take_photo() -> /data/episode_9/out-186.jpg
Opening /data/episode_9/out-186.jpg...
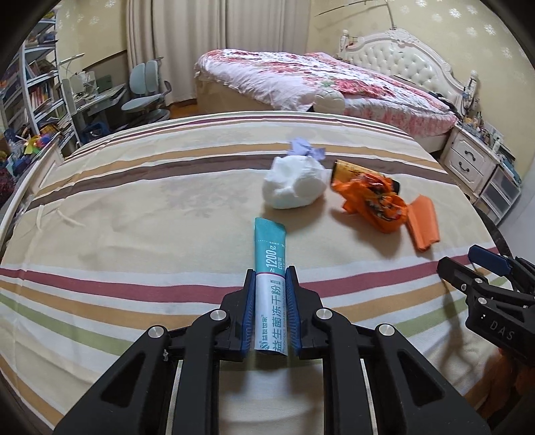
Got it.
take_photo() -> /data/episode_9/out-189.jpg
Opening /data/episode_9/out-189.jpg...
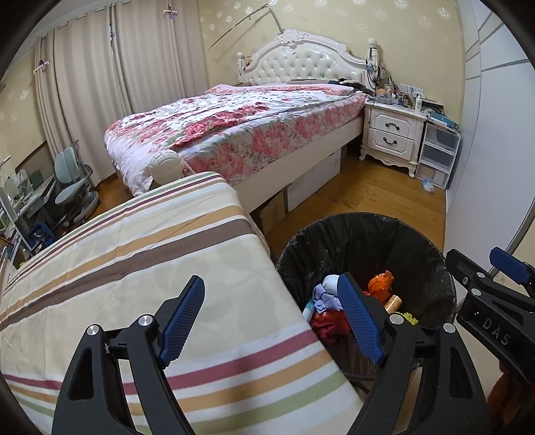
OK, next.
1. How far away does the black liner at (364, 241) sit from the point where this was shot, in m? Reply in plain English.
About 0.327m from the camera.
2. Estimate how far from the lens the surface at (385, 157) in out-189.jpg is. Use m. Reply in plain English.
Looks like 1.495m.
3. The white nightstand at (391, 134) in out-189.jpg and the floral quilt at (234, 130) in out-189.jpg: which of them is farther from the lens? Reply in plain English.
The white nightstand is more distant.
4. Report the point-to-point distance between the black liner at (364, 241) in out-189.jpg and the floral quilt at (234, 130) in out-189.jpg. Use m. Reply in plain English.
My estimate is 0.552m.
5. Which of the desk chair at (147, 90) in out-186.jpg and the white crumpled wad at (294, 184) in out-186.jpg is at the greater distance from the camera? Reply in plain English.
The desk chair is farther.
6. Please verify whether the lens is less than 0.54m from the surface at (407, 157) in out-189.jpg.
No
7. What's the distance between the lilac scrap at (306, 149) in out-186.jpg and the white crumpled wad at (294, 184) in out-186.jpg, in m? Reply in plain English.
About 0.079m.
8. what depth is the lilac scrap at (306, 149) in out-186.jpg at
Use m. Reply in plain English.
About 0.198m.
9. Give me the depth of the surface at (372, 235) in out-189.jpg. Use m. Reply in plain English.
About 0.322m from the camera.
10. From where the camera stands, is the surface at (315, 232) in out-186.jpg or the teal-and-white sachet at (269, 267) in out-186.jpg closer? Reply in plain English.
The teal-and-white sachet at (269, 267) in out-186.jpg, I think.
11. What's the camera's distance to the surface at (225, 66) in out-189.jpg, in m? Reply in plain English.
Looks like 2.428m.
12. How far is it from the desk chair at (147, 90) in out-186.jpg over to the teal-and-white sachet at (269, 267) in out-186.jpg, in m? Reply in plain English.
Somewhere around 2.461m.
